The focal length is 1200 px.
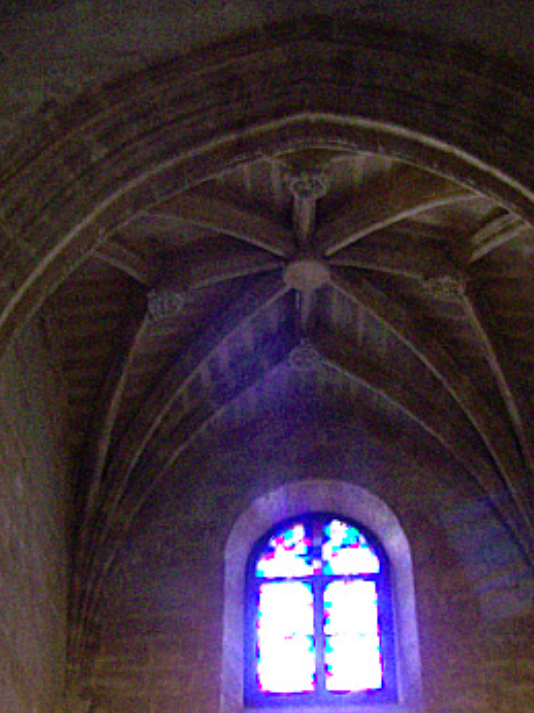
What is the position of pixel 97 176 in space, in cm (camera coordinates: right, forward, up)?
(-93, 676, 99)

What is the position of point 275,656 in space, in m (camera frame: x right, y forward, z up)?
(0.07, 10.71, -2.72)

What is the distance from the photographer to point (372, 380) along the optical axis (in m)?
11.3

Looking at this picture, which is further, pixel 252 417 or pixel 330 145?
pixel 252 417

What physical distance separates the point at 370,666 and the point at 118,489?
2773 mm

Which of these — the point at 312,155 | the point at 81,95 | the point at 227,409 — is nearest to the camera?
the point at 81,95

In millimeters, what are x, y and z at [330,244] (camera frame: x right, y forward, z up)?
(517, 9853, 901)

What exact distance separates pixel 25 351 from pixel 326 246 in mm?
2554

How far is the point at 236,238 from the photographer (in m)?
10.1

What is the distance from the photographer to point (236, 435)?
38.5ft

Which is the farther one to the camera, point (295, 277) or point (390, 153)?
point (295, 277)

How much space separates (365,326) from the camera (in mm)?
10967

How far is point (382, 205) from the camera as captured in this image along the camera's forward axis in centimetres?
946

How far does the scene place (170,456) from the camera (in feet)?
36.7

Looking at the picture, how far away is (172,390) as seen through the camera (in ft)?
35.4

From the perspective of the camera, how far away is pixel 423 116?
6.94m

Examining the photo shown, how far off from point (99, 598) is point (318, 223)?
3.83m

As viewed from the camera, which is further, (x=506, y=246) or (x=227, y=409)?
(x=227, y=409)

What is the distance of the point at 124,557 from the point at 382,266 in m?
3.58

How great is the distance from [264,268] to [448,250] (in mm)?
1522

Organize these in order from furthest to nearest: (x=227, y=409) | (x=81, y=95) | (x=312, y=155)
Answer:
(x=227, y=409) > (x=312, y=155) > (x=81, y=95)

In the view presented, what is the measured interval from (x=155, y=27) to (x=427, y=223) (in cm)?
345

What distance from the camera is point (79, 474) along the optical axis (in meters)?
10.8
